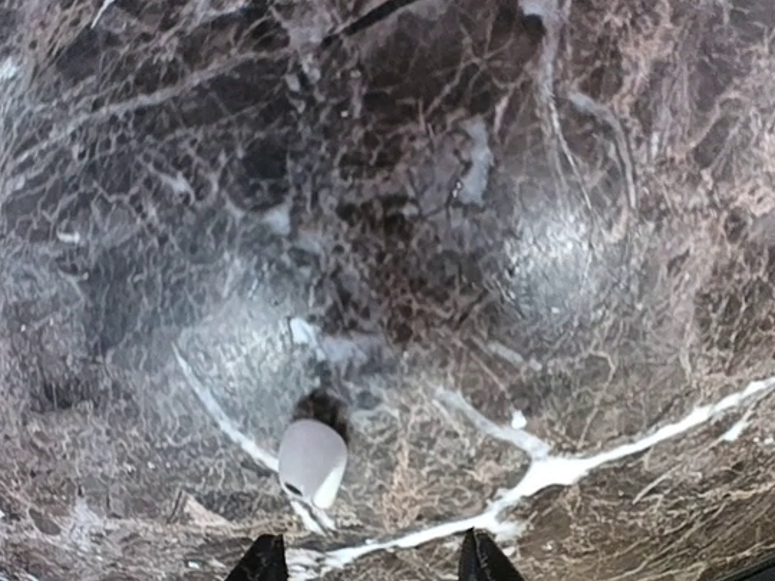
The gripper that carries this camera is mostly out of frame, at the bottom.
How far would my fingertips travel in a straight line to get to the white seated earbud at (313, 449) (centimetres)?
approximately 3 centimetres
